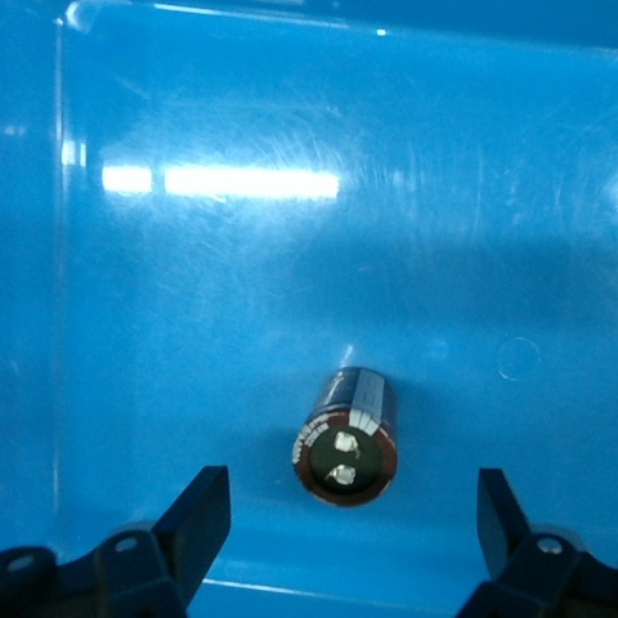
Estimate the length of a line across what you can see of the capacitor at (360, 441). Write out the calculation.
Real size ≈ 2.9 cm
Opposite edges: (307, 415), (397, 460)
Apparent size = √((397 - 307)² + (460 - 415)²) = 101 px
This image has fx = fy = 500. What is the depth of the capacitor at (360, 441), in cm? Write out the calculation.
Depth = focal length × real size / apparent size = 500 × 2.9 / 101 = 14.4 cm
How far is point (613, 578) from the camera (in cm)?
10.4
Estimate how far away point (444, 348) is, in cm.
18.3
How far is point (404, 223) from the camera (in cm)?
17.6
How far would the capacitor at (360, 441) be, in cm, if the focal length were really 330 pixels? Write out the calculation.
Depth = focal length × real size / apparent size = 330 × 2.9 / 101 = 9.5 cm
